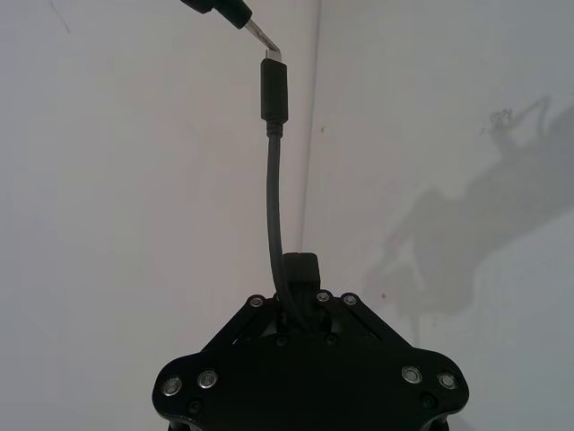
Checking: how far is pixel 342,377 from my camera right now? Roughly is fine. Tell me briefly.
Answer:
Pixel 342,377 appears at a camera distance of 0.11 m.
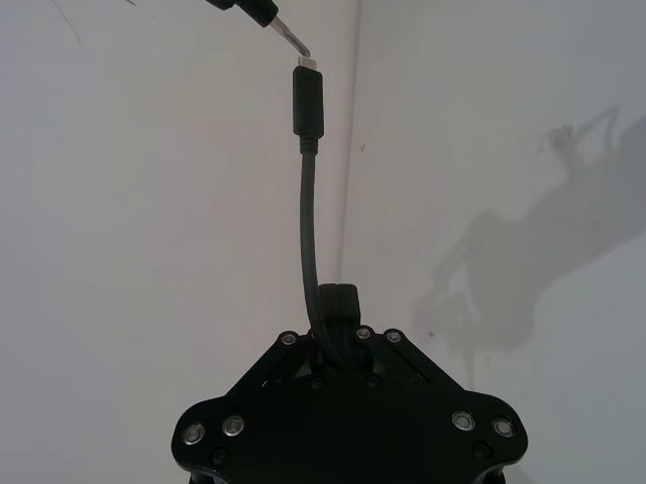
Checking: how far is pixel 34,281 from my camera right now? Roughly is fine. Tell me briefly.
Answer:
Pixel 34,281 appears at a camera distance of 0.37 m.
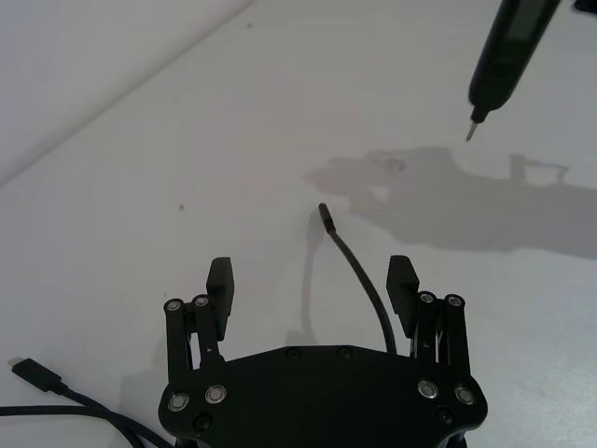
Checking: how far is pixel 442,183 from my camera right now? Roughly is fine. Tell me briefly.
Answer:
Pixel 442,183 appears at a camera distance of 0.31 m.
